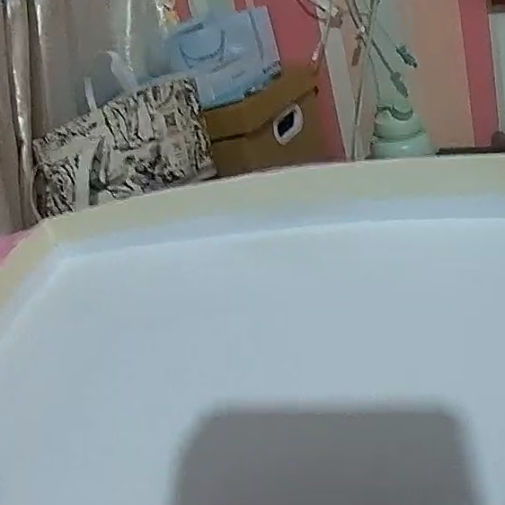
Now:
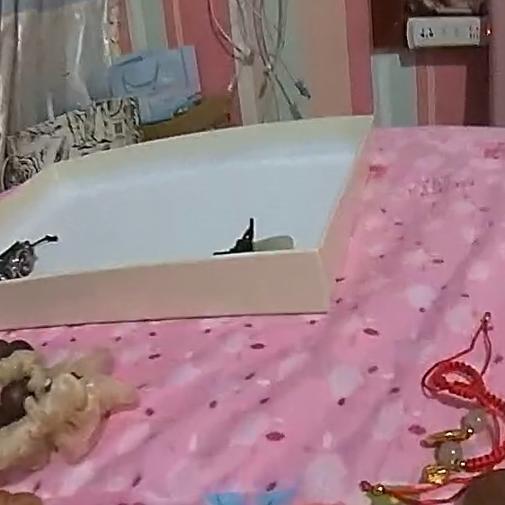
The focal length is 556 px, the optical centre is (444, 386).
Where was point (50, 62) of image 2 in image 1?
[88, 41]
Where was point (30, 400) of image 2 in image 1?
out of view
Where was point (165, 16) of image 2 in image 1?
out of view
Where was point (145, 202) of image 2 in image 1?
[173, 314]
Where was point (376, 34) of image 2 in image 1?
out of view
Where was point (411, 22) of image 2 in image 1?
out of view
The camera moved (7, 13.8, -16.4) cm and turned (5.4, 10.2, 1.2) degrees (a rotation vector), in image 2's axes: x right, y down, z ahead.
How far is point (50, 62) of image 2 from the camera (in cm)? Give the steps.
Same point in image 1: (88, 41)
Lens distortion: too large to triangulate
Estimated depth ~ 71.8 cm
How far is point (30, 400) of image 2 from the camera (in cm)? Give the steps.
Same point in image 1: out of view, so can't triangulate
Estimated depth ~ 16.4 cm
